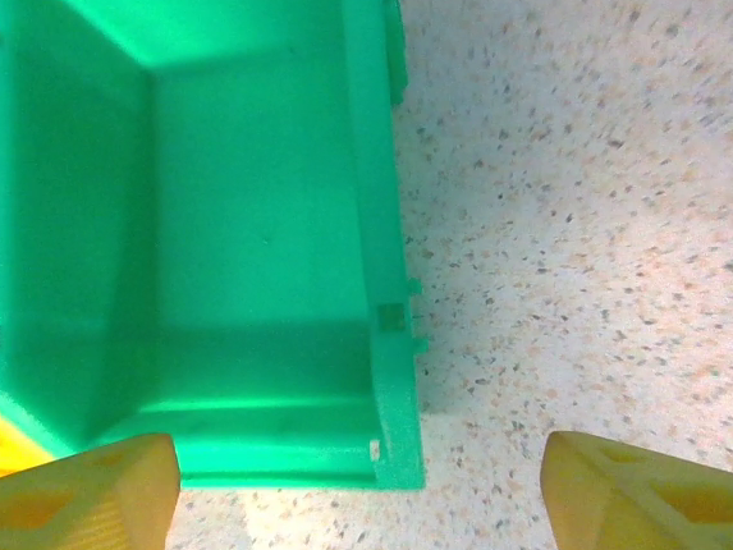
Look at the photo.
Kindly provide the distance between the surface at (646, 113) and the surface at (568, 168).
=> The segment joining the surface at (646, 113) and the surface at (568, 168) has a length of 1.4 inches.
Which of these two is further from the camera: the surface at (646, 113), the surface at (394, 375)?
=> Measured from the camera, the farther of the surface at (646, 113) and the surface at (394, 375) is the surface at (646, 113).
The surface at (568, 168) — depth?
=> Along the camera's viewing axis, the surface at (568, 168) is 7.5 inches out.
The surface at (138, 129): less than 20 inches from camera?
=> Yes
How far does the surface at (617, 149) lie from the point of view of this shot?
=> From where the picture was taken, the surface at (617, 149) is about 7.4 inches away.
How far away from the viewer does the surface at (475, 345) sit?
=> The distance between the lens and the surface at (475, 345) is 7.6 inches.
distance from camera to the surface at (193, 113)?
=> The surface at (193, 113) lies at roughly 8.3 inches from the camera.
Kindly provide the distance between the surface at (475, 345) and the surface at (193, 113).
=> Going straight from the surface at (475, 345) to the surface at (193, 113) covers 6.0 inches.
